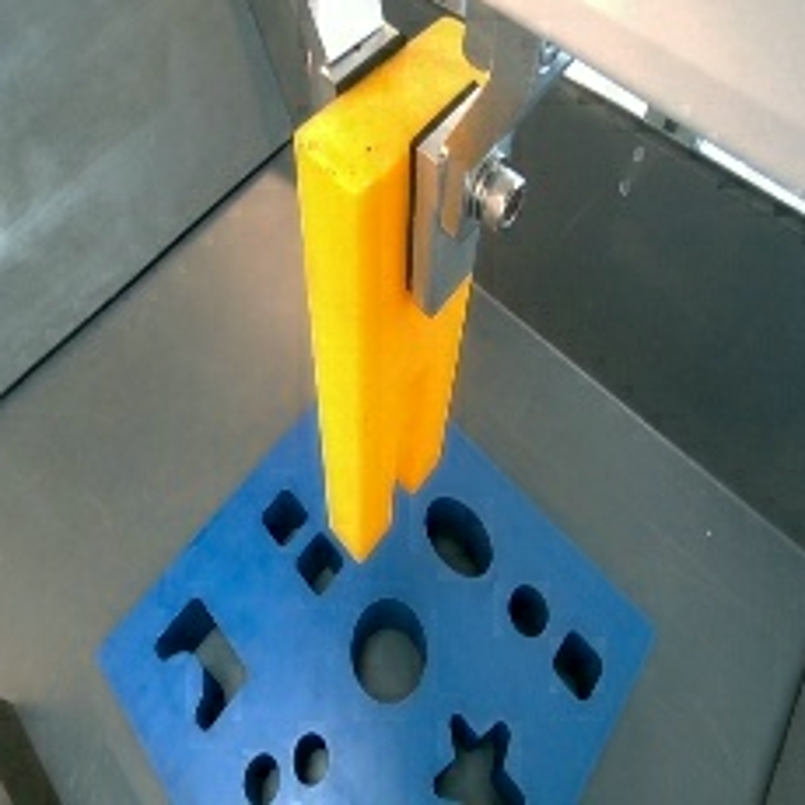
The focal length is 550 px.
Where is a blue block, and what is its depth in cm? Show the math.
Position in the image: (250, 652)
Edges: (134, 609), (635, 609)
Span in pixels = 635 − 134 = 501 px
Physical span ≈ 29.2 cm
Depth = focal length × physical span ÷ span in pixels = 550 × 29.2 ÷ 501 = 32.1 cm
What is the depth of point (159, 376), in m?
0.45
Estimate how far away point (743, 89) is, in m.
0.06
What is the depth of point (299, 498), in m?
0.35
